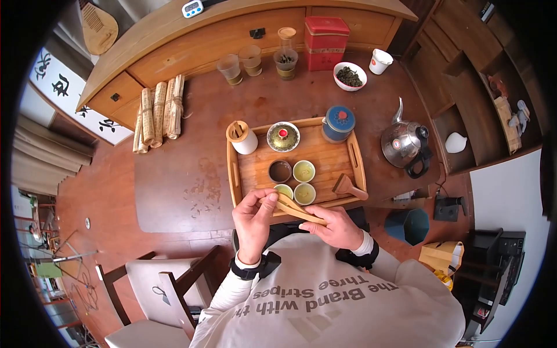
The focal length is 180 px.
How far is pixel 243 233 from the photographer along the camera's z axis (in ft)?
0.980

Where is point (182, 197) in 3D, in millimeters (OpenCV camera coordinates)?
(-329, 71, 517)

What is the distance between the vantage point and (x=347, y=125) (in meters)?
0.392

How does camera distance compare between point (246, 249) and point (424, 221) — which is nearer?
point (246, 249)

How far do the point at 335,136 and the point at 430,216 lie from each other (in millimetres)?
1306

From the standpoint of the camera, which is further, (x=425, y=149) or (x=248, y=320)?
(x=425, y=149)

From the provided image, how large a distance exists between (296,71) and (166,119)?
510mm

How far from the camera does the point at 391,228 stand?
3.554 ft

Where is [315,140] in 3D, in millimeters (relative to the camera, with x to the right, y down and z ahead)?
(97, -103, 505)

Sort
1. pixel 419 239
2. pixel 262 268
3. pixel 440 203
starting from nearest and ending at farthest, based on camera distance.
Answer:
pixel 262 268 < pixel 419 239 < pixel 440 203

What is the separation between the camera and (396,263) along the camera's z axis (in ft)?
1.038

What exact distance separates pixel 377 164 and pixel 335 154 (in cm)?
15.1

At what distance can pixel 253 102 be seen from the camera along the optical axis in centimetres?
54.2

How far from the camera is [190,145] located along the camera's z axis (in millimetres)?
541

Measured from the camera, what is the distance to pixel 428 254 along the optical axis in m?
0.963

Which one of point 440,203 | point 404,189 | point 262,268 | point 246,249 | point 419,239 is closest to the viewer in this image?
point 246,249

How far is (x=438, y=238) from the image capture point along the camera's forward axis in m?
0.919

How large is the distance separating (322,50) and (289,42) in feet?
0.373

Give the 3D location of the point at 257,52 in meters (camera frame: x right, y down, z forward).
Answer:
(-0.080, -0.393, 0.463)

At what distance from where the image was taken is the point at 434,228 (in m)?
0.956

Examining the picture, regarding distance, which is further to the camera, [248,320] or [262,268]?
[262,268]

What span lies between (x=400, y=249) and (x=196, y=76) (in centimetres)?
167.1

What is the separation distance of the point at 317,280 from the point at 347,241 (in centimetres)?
9.4
